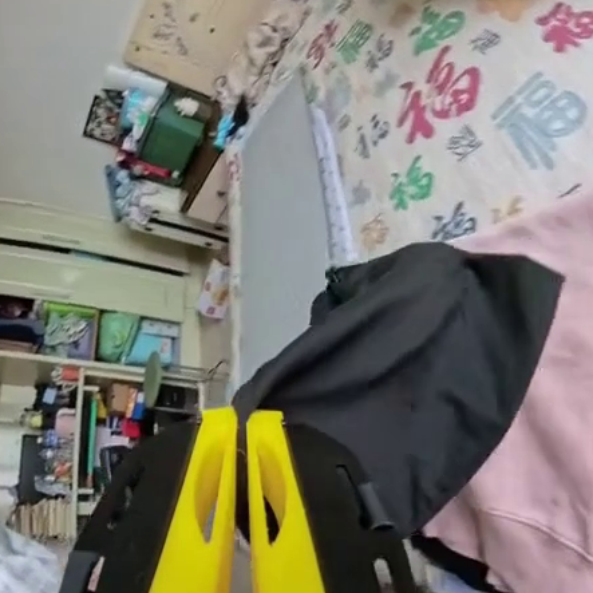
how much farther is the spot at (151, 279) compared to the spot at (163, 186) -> about 2.1 ft
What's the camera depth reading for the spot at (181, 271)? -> about 9.5 ft
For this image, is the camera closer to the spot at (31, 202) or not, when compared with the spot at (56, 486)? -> no
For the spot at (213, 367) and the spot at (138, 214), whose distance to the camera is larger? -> the spot at (213, 367)
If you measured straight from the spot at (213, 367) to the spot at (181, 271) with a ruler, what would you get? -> about 2.9 ft
